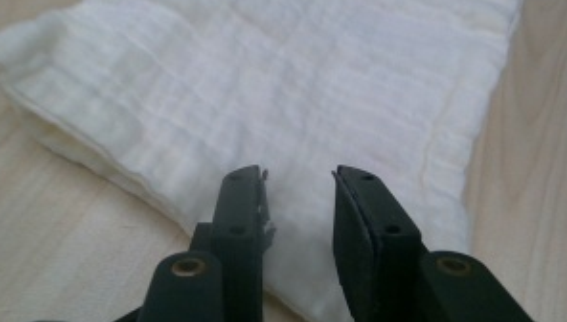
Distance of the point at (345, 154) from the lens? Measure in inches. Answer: The depth is 5.6 inches.
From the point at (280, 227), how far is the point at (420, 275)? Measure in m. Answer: Best guess: 0.049 metres.
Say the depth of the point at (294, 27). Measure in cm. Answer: About 16.4 centimetres from the camera.
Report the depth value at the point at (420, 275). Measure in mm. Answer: Roughly 70 millimetres.
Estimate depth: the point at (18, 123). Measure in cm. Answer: 11.8 centimetres.
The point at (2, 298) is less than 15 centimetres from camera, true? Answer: Yes.
